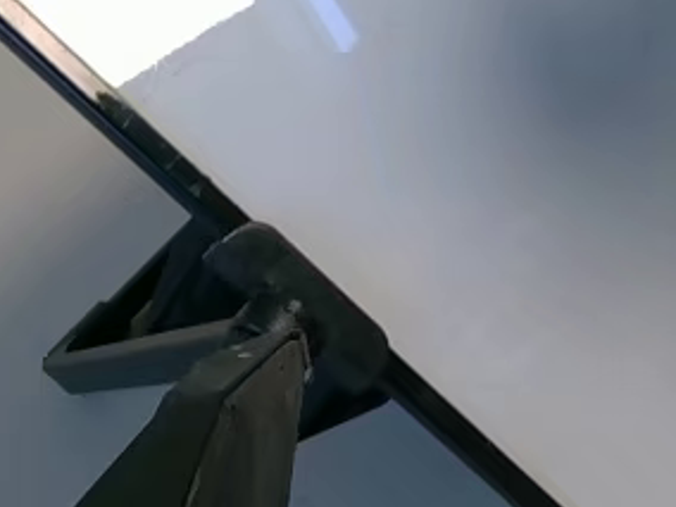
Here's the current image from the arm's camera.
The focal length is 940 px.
How far does the spot at pixel (x=624, y=248) lie from the point of view of this shot? Give it in metres. No need to be exact. 0.21
Tell me the distance from the viewpoint to the spot at pixel (x=584, y=227). Give it in metres. No need to be exact. 0.21
The spot at pixel (x=458, y=498) closer than 0.28 metres to the lens? Yes.
Say which is more distant from the camera: the spot at pixel (x=460, y=239) or the spot at pixel (x=586, y=39). spot at pixel (x=586, y=39)
From the camera, how far is the spot at pixel (x=479, y=453)? Give it in metres. No need to be exact. 0.18
Estimate how far the spot at pixel (x=567, y=396) lies from the spot at pixel (x=584, y=227) in the physical scene. Give it in metres. No need to be exact. 0.04
Depth reading at the spot at pixel (x=567, y=396)? Give it in metres. No need to be exact. 0.19
